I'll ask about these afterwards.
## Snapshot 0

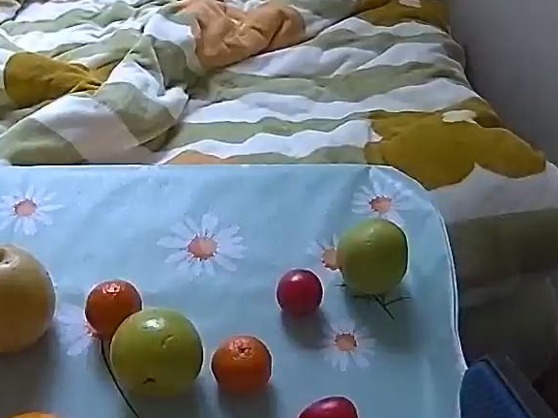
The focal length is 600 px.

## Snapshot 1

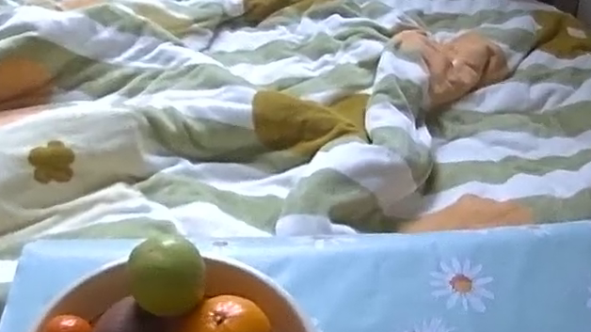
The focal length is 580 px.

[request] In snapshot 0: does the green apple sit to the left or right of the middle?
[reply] Left.
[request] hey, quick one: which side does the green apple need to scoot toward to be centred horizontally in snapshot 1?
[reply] Right.
